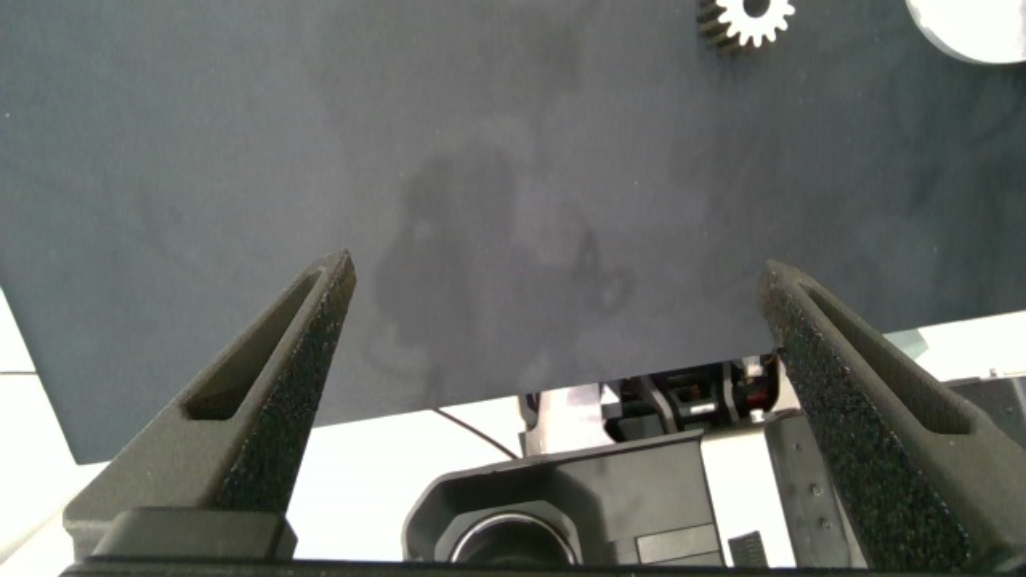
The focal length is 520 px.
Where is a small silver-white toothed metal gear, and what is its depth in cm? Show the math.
Location: (739, 23)
Edges: (699, 25), (786, 25)
Size in the image = 786 - 699 = 87 px
Real size: about 4.3 cm
Distance from the camera = focal length * real size / size in the image = 520 * 4.3 / 87 = 25.7 cm
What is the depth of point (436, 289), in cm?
30.9
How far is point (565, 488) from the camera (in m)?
0.383
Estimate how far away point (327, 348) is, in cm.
11.1
